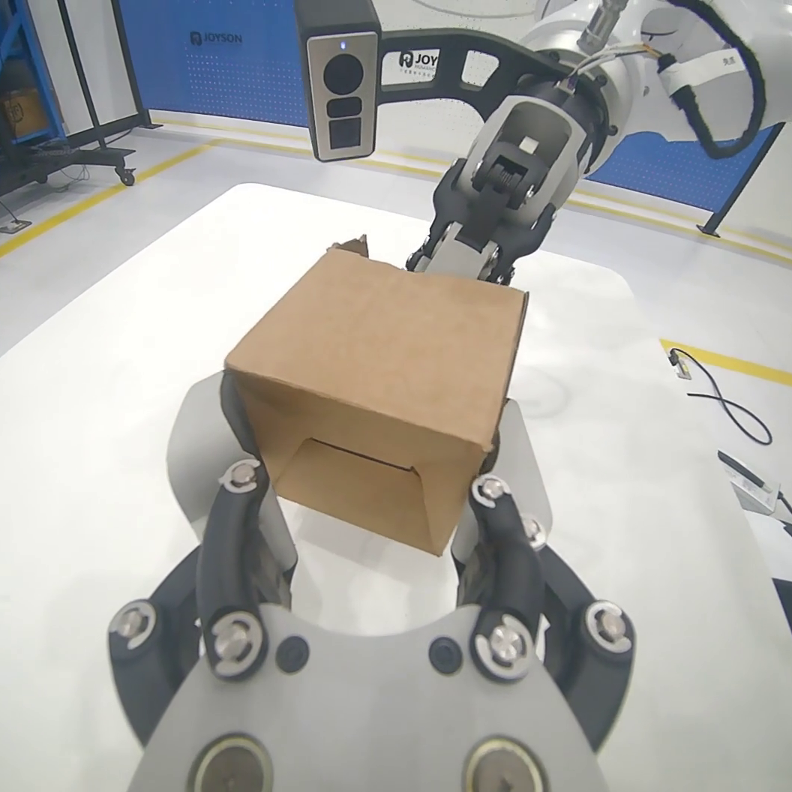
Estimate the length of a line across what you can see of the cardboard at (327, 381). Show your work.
True size ≈ 7.9 cm
Endpoints: (228, 355), (496, 427)
Apparent size = √((496 - 228)² + (427 - 355)²) = 278 px
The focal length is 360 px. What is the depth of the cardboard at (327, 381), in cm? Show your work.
Depth = focal length · true size / apparent size = 360 · 7.9 / 278 = 10.2 cm
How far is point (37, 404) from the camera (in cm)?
24.2
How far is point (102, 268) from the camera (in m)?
1.411
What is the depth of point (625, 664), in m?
0.064
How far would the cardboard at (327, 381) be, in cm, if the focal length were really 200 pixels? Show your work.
Depth = focal length · true size / apparent size = 200 · 7.9 / 278 = 5.7 cm
